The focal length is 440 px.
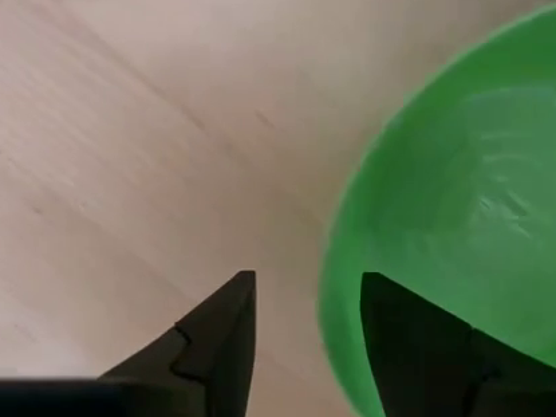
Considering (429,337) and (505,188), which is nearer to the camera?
(429,337)

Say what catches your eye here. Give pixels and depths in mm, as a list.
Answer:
- green bowl (517,192): 135 mm

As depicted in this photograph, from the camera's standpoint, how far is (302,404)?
162 mm

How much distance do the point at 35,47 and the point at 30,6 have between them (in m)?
0.011

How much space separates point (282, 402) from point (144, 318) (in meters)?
0.060

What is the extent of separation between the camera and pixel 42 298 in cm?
14.9

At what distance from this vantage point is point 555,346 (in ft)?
0.478

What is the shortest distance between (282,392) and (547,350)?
0.093 metres

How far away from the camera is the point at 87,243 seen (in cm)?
14.3

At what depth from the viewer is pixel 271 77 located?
0.424ft

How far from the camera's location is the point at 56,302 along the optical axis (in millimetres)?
150

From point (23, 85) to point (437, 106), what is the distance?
0.404ft

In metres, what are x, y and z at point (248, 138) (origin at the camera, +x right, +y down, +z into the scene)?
(-0.009, -0.021, 0.134)

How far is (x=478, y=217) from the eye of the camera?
13.7 centimetres

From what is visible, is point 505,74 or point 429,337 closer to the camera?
point 429,337

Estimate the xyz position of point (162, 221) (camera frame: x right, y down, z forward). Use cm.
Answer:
(-3.8, 0.4, 14.2)

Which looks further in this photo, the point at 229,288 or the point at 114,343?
the point at 114,343

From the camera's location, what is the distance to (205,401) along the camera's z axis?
5.5 centimetres
